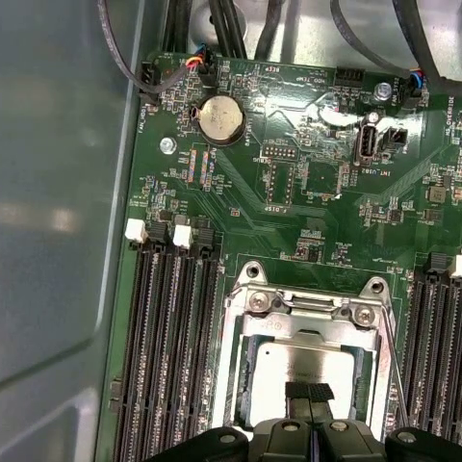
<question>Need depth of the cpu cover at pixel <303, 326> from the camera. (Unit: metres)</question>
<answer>0.165 metres</answer>
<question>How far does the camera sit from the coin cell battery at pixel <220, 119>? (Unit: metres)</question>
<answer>0.169 metres</answer>
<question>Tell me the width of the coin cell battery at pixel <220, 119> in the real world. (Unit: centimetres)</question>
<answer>2.1 centimetres</answer>
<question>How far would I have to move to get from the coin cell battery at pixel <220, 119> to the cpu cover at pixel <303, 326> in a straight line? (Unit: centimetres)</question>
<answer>9.8 centimetres</answer>
